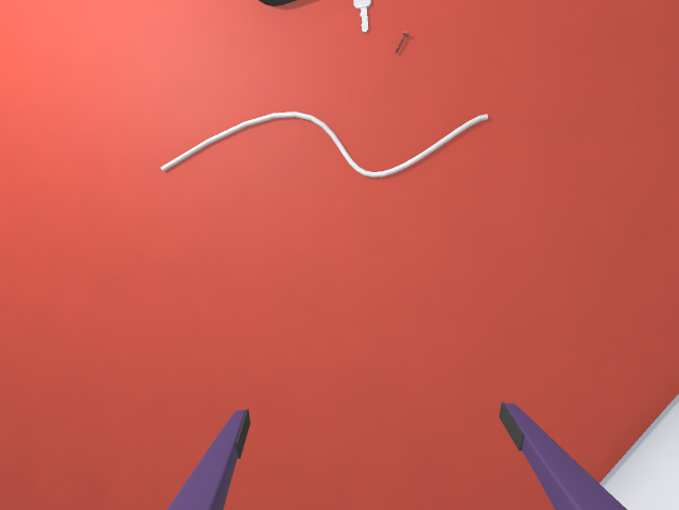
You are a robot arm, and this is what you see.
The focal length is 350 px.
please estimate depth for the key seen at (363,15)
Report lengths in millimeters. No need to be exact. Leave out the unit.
383
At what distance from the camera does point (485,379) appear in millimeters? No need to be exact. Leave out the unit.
387
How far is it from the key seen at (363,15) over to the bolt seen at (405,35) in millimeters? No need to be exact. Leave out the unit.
53
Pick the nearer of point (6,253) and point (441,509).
point (441,509)
